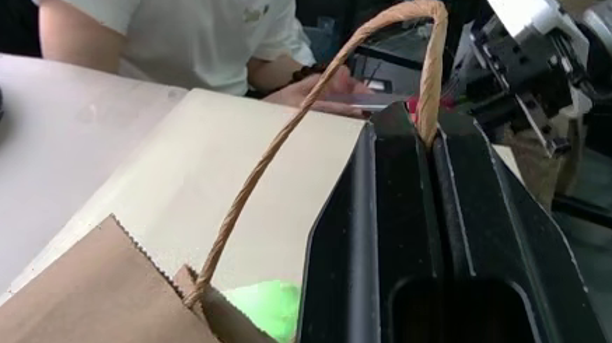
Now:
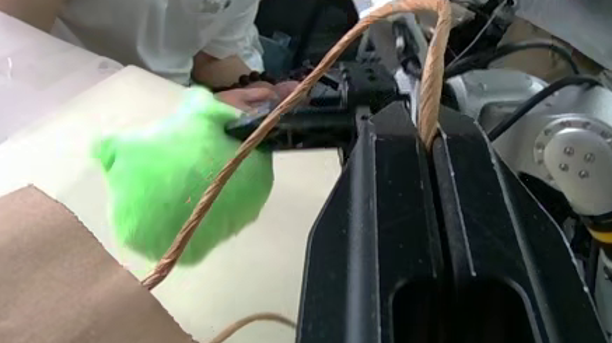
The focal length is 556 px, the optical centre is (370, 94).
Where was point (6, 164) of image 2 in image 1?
[113, 199]
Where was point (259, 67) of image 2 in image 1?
[309, 60]
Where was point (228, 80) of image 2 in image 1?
[283, 79]
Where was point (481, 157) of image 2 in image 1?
on the gripper
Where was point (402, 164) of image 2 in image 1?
on the gripper
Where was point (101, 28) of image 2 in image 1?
[161, 58]
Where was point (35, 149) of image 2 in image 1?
[133, 181]
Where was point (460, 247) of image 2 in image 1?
on the gripper
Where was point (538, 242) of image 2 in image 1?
on the gripper
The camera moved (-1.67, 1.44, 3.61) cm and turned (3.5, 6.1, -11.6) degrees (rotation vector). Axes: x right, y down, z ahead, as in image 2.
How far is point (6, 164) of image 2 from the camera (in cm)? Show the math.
In image 1: (113, 199)
Lens distortion: too large to triangulate
Depth by eye: about 37.8 cm
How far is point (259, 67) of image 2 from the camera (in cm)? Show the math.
In image 1: (309, 60)
Lens distortion: small
Corrected for the turn = (309, 60) rotated by (-3.5, -6.1, 11.6) degrees = (254, 76)
Shift in y = 76 - 67 = 9 px, too small to triangulate
Depth by eye: about 104.1 cm
